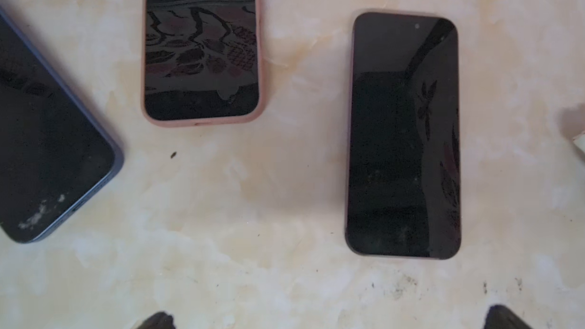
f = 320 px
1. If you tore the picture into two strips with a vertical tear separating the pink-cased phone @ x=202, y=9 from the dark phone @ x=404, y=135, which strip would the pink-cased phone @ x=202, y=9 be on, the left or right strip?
Left
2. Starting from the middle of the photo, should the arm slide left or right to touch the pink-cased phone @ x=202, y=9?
Left
